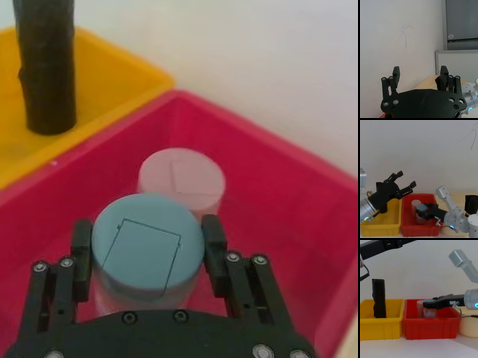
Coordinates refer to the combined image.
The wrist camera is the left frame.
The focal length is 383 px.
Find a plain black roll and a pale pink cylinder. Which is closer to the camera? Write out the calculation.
Plain black roll: pixel (47, 34), depth ≈ 29.1 cm
Pale pink cylinder: pixel (180, 184), depth ≈ 21.5 cm
Depths: 21.5 < 29.1
Closer to the camera: pale pink cylinder
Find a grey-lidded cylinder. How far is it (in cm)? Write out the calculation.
Location: (143, 247)
Edge pixels: (93, 252), (204, 249)
Size in pixels = √((204 − 93)² + (252 − 249)²) = 111 px
Actual size ≈ 4.6 cm
Distance from the camera = focal length × actual size / size in pixels = 383 × 4.6 / 111 = 15.9 cm
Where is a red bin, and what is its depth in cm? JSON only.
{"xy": [284, 173], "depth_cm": 27.1}
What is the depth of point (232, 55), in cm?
37.5
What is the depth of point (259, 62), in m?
0.36
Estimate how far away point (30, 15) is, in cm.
28.1
